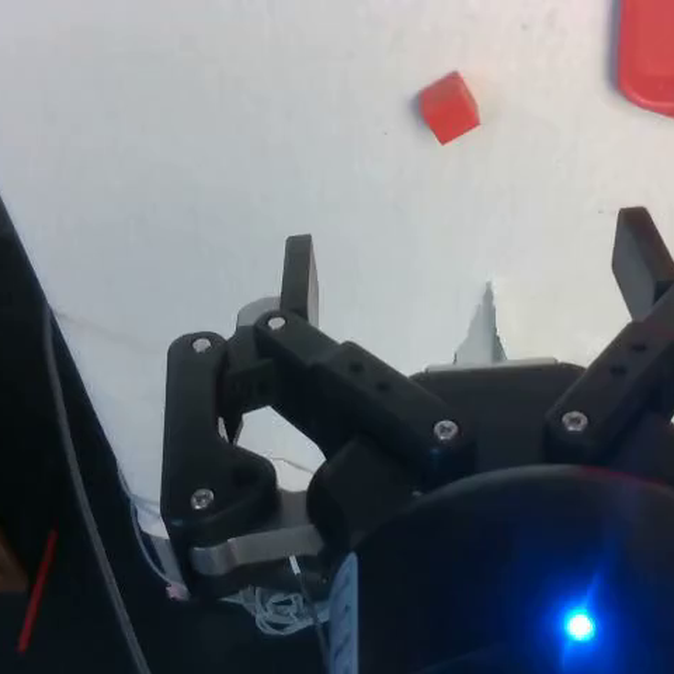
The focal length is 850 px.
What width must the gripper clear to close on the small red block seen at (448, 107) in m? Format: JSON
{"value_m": 0.036}

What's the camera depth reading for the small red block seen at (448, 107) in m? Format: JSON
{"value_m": 0.556}

